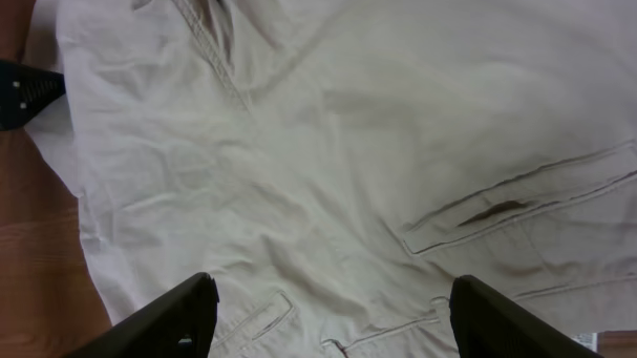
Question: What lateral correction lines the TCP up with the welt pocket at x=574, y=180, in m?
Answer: Lining my fingers up with the welt pocket at x=574, y=180 takes a sideways move of 0.153 metres right.

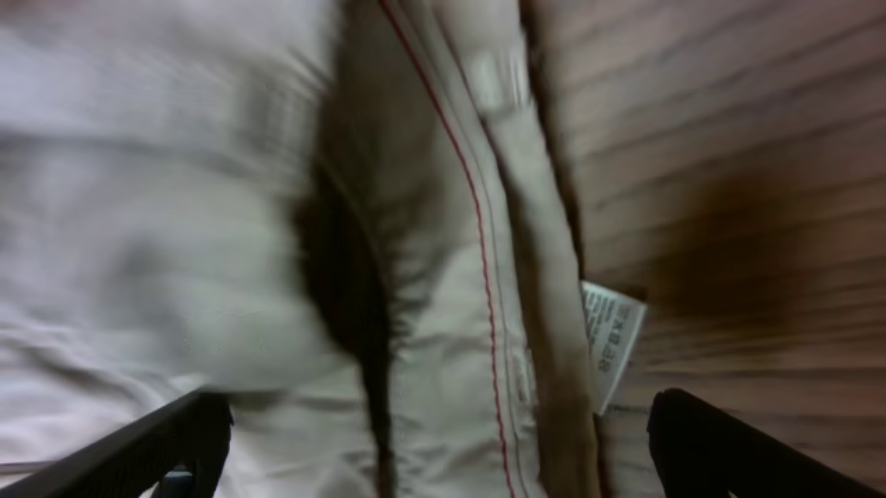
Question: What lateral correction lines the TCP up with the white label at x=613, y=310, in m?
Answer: Lining my fingers up with the white label at x=613, y=310 takes a sideways move of 0.047 metres right.

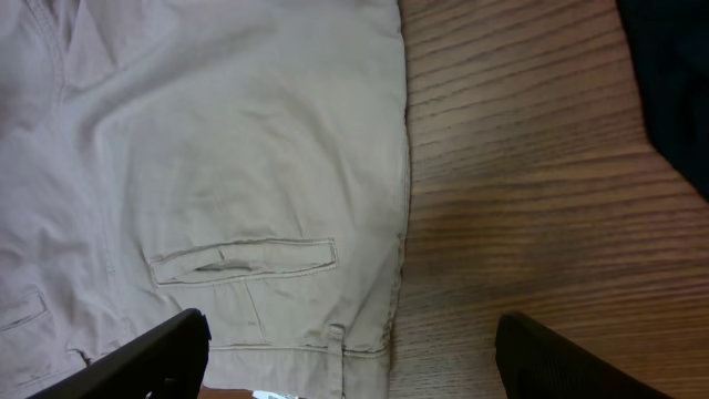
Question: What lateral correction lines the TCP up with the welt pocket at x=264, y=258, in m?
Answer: Lining my fingers up with the welt pocket at x=264, y=258 takes a sideways move of 0.068 metres left.

